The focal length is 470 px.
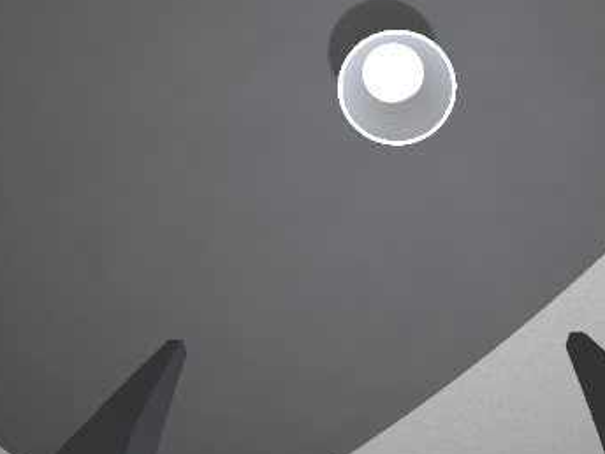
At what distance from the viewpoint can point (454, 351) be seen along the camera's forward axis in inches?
21.63

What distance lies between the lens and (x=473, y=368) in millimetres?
1649

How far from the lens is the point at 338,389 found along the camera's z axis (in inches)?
23.78

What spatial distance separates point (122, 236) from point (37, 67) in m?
0.22

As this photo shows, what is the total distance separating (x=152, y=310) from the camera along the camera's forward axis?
585mm

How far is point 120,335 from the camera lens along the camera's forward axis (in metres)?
0.62

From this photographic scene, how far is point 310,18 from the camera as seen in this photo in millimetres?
401

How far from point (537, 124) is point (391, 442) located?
1840mm

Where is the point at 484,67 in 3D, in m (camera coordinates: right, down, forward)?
(0.167, -0.151, 0.396)

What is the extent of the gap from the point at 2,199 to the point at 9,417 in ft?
1.78

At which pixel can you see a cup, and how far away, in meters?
(396, 87), 0.414 meters

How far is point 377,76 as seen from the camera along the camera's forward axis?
1.354ft

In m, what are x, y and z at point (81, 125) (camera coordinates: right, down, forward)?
(-0.252, -0.112, 0.482)

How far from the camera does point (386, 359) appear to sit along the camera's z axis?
56.9 centimetres
